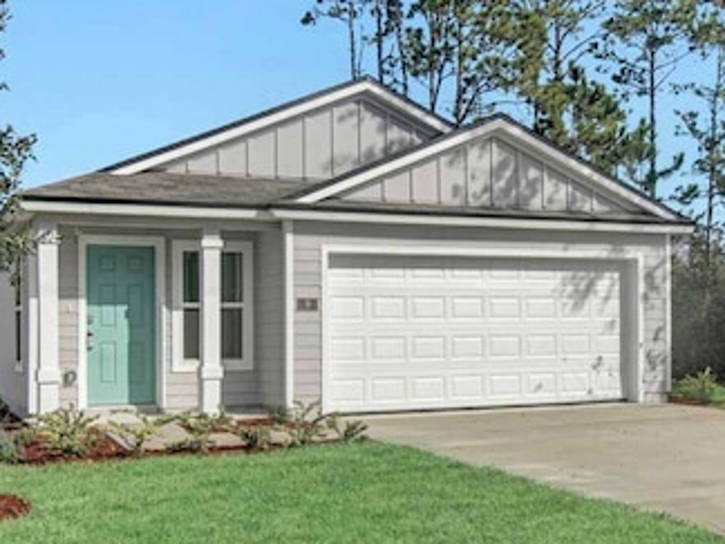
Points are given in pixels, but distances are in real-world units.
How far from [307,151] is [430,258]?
10.1 ft

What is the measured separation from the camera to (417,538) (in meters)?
6.33

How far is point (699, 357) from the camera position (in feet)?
69.5

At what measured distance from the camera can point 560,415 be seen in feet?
44.2

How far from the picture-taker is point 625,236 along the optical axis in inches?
588

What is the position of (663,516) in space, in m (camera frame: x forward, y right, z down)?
(6.97, 2.02, 1.64)

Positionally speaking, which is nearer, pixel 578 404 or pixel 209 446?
pixel 209 446

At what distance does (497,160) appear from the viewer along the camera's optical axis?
573 inches

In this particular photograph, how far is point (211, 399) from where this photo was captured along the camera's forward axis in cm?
1281

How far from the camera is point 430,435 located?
11403mm

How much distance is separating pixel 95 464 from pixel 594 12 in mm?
20529

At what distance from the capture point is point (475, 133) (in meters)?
14.4

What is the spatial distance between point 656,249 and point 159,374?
7.42 meters

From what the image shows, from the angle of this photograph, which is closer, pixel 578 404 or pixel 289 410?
pixel 289 410

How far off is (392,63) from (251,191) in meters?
14.8

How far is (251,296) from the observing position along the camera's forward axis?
13.8 metres

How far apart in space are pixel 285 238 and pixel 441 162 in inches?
107

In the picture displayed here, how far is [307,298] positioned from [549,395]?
13.1 ft

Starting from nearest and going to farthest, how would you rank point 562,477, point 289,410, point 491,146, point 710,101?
1. point 562,477
2. point 289,410
3. point 491,146
4. point 710,101

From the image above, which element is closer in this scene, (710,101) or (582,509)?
(582,509)

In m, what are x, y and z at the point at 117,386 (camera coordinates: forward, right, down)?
(13.12, -3.13, 1.46)

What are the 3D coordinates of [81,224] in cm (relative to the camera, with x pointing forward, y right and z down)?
(1263, -347, -58)

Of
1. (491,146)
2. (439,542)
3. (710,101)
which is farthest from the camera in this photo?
(710,101)
